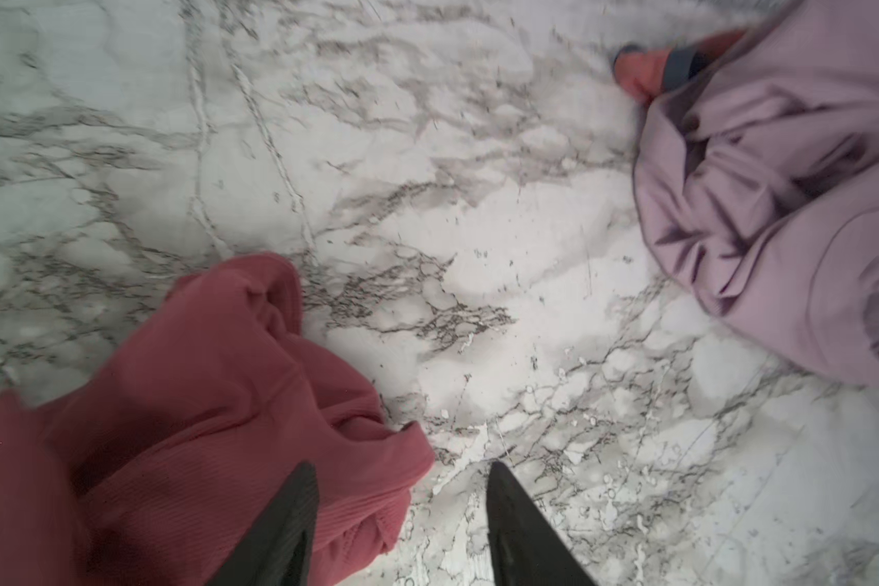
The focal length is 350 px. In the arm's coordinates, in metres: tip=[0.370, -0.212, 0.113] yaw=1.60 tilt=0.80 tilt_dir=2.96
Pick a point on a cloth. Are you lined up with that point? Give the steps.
Cloth: pixel (188, 422)
Where the gripper would land if lowered vertically: (370, 460)
Error right in the image ≈ -0.075 m
Error up in the image ≈ 0.013 m
Image right, in the arm's axes = (cos(yaw), sin(yaw)) = (cos(1.60), sin(1.60)) = (-0.029, 1.000)
Image up, in the arm's axes = (-sin(yaw), cos(yaw)) = (-1.000, -0.029)
Move = error right × image right + error up × image up = -0.075 × (-0.029, 1.000) + 0.013 × (-1.000, -0.029) = (-0.011, -0.075) m
Target = tip + move = (0.370, -0.212) + (-0.011, -0.075) = (0.359, -0.287) m
Distance to move = √((-0.011)² + (-0.075)²) = 0.076 m
Lined up (within 0.02 m)? 0.076 ≥ 0.02, so no
